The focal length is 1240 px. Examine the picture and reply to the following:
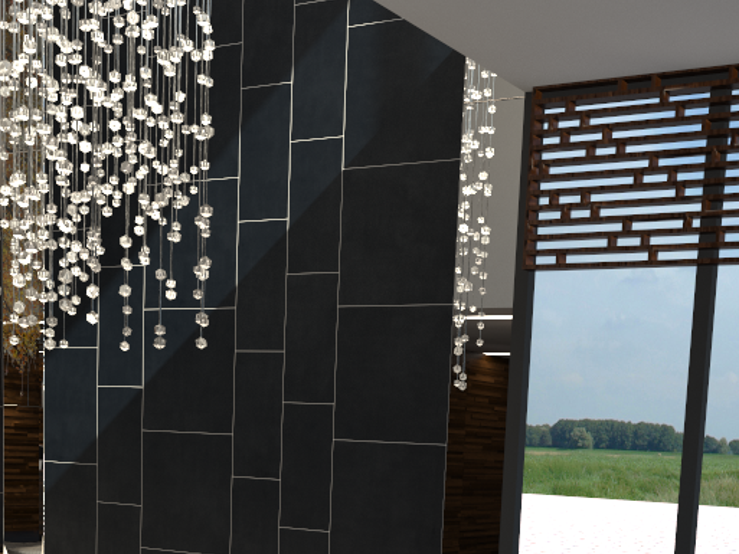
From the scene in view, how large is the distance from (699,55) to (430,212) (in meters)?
1.26

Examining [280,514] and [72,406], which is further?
[72,406]

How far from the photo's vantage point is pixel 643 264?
15.1 feet

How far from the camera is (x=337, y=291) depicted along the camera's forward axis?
5475 millimetres

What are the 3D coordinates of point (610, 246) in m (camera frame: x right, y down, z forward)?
(0.87, -0.11, 4.69)

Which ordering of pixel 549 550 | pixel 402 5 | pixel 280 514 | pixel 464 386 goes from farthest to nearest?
pixel 280 514 > pixel 464 386 > pixel 549 550 > pixel 402 5

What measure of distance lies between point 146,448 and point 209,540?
571mm

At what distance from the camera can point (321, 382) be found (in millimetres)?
5458

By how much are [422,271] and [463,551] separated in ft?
3.77

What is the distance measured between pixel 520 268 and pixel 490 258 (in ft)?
0.60

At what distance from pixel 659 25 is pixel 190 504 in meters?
2.95

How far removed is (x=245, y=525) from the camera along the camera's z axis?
560cm

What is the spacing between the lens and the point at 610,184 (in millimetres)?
4846

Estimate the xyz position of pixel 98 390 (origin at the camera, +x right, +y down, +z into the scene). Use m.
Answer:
(-1.31, 0.55, 6.19)

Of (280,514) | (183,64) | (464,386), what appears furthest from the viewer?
(183,64)

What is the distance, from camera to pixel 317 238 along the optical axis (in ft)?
18.3

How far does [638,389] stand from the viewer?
4650 mm

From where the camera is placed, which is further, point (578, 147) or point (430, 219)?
point (430, 219)

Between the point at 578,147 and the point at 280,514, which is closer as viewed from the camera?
the point at 578,147

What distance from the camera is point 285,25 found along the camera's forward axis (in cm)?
579

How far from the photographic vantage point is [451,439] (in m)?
5.07

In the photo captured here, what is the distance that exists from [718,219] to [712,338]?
1.34ft

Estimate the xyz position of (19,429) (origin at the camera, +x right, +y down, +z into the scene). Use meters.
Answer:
(-1.78, 0.77, 6.47)
